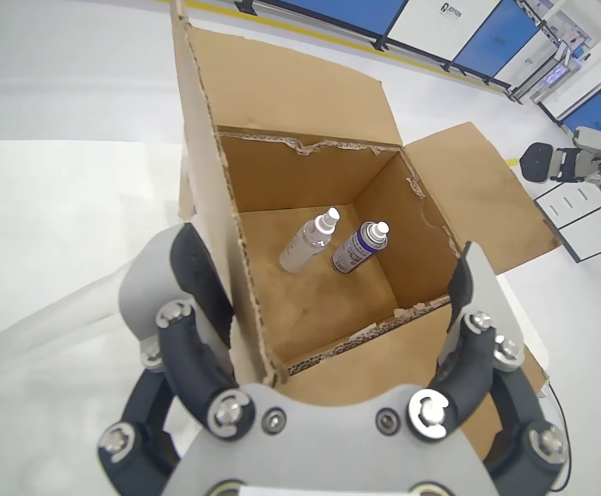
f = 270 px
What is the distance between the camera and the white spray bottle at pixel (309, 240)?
Roughly 32.3 cm

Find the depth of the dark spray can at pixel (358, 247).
Roughly 37.0 cm

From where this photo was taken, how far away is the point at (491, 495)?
Roughly 4.8 cm

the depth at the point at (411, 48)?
Roughly 258.5 cm

